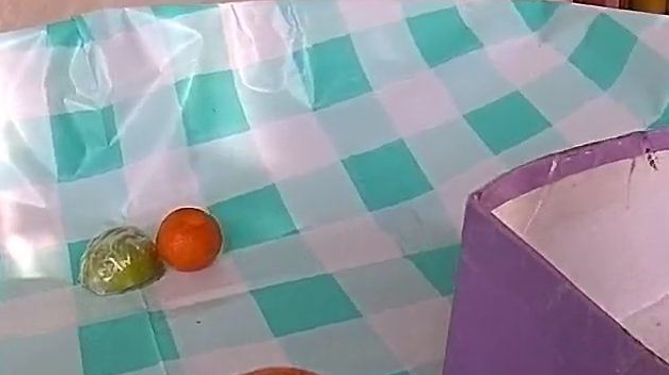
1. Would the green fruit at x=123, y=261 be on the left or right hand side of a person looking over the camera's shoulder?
left
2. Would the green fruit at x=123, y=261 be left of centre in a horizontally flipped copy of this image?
no
